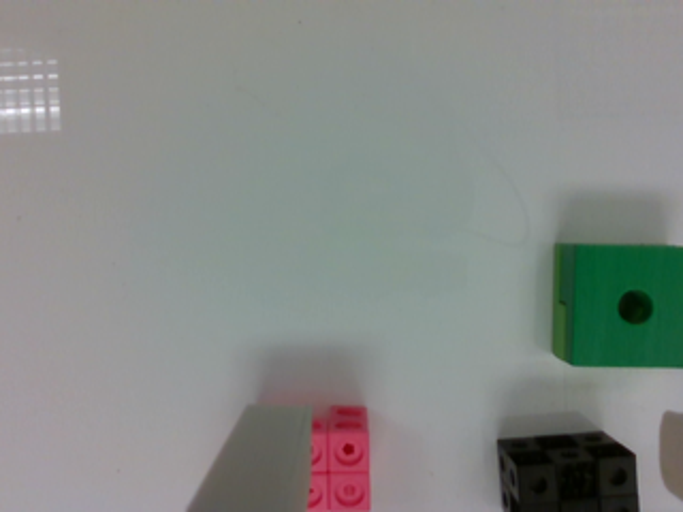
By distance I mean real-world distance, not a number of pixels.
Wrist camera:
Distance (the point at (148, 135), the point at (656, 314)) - 26.6 centimeters
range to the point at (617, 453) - 31.7 centimeters
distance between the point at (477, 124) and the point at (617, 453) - 17.6 centimeters
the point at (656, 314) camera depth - 31.5 centimeters
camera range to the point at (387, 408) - 34.6 centimeters
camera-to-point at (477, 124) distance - 33.8 centimeters
